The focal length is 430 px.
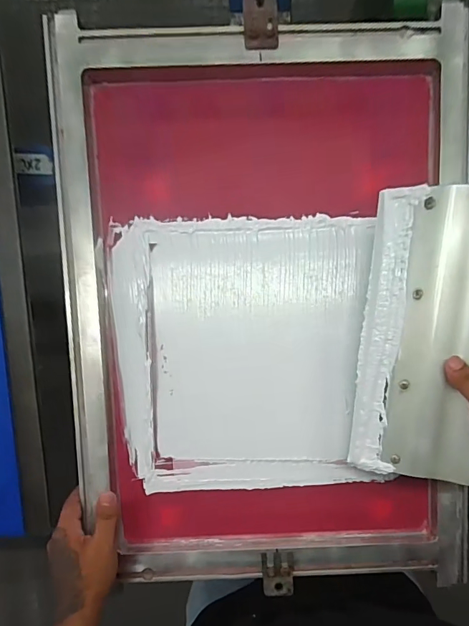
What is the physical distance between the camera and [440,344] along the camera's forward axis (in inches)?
17.30

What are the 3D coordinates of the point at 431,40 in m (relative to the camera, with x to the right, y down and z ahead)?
(0.223, -0.286, 0.553)

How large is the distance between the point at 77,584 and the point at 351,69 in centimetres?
65.2

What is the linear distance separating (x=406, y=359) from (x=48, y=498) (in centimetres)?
49.8

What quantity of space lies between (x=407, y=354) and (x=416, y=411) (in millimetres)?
63

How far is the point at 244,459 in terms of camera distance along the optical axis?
52.1 cm

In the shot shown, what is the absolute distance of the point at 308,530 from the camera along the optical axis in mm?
514

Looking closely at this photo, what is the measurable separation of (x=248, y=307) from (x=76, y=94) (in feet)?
0.982

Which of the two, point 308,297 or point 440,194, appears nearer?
point 440,194

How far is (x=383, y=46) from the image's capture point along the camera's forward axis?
1.832 feet

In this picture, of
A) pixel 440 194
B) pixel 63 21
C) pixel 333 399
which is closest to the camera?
pixel 440 194

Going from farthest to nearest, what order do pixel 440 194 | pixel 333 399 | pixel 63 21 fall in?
pixel 63 21, pixel 333 399, pixel 440 194

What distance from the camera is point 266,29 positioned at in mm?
561

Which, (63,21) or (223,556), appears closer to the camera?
(223,556)

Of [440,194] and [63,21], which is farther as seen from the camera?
[63,21]

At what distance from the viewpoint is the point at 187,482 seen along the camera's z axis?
52.6 cm

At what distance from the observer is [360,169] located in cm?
56.9

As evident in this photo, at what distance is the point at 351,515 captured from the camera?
50.7 centimetres

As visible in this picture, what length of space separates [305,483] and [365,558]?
12.2 centimetres

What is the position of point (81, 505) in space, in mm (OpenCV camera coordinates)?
(-189, 241, 503)

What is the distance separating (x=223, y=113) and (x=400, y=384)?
0.372 meters

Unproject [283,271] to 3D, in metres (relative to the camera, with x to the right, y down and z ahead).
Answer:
(0.063, -0.041, 0.553)

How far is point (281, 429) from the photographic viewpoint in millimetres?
526
